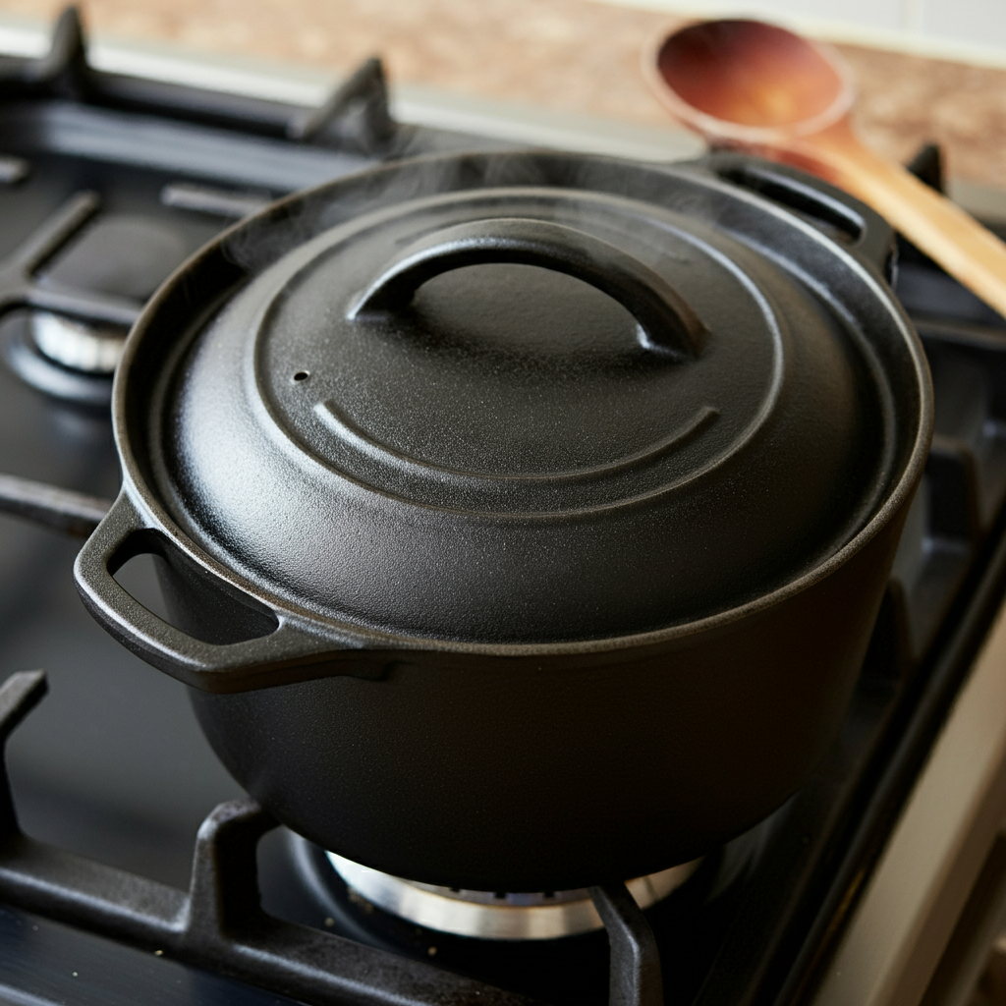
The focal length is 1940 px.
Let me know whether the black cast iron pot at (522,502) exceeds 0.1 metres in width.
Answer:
Yes.
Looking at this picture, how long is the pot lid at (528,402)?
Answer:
0.231 metres.
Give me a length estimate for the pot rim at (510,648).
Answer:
0.233 metres.
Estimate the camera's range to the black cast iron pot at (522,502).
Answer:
0.580 metres.
